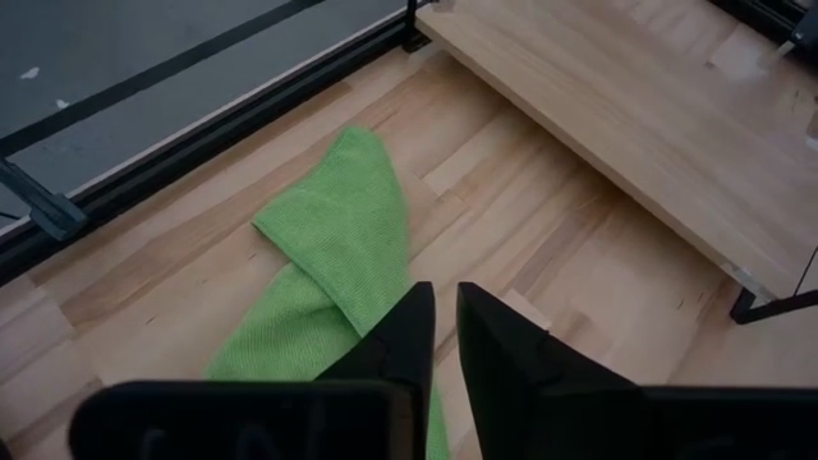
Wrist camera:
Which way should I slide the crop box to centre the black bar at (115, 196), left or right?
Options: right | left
left

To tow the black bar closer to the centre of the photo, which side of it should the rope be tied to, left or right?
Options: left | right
right

